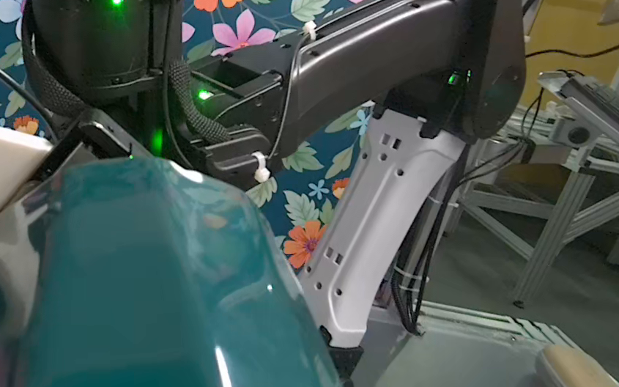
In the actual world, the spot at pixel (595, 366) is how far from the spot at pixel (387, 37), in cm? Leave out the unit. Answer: 66.2
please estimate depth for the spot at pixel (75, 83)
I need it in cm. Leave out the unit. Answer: 21.8
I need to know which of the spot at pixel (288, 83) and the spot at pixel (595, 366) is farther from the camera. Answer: spot at pixel (595, 366)
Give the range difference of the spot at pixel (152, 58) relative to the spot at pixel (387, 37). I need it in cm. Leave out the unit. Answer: -12.4
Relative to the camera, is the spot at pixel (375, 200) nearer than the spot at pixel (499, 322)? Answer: yes
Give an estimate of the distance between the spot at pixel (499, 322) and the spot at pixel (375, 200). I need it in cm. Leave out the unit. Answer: 61.0
